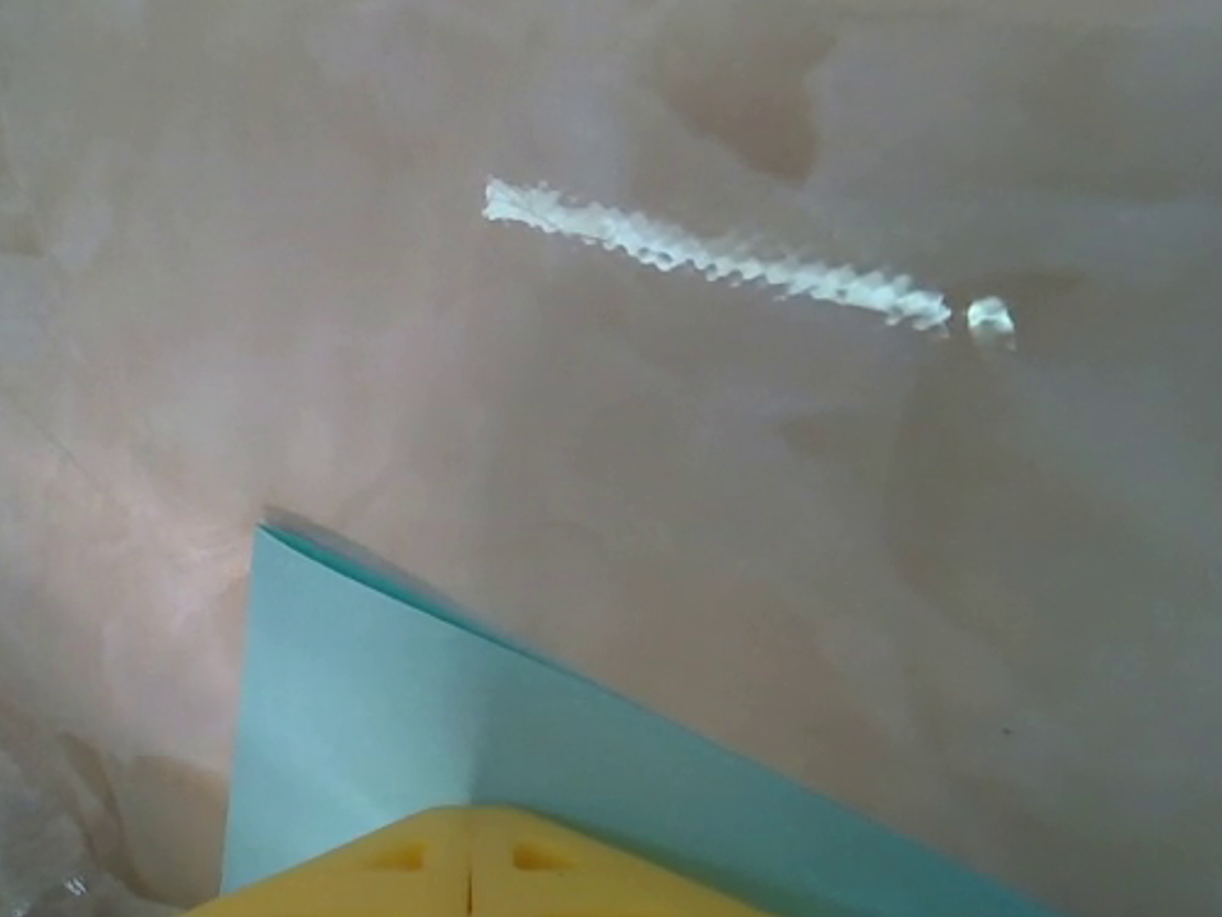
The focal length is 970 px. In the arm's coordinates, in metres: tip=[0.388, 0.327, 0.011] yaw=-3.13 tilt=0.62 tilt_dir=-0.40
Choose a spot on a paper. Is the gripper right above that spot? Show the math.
Paper: at (399, 715)
Where the gripper would land: (481, 851)
Error right in the image ≈ -0.009 m
Error up in the image ≈ 0.012 m
Image right, in the arm's axes = (cos(yaw), sin(yaw)) = (cos(-3.13), sin(-3.13)) = (-1.000, -0.012)
Image up, in the arm's axes = (-sin(yaw), cos(yaw)) = (0.012, -1.000)
Move = error right · image right + error up · image up = -0.009 · (-1.000, -0.012) + 0.012 · (0.012, -1.000) = (0.009, -0.012) m
Target = tip + move = (0.388, 0.327) + (0.009, -0.012) = (0.397, 0.315) m
Length of the move = √(0.009² + (-0.012)²) = 0.015 m
Lined up (within 0.02 m)? 0.015 < 0.02, so yes
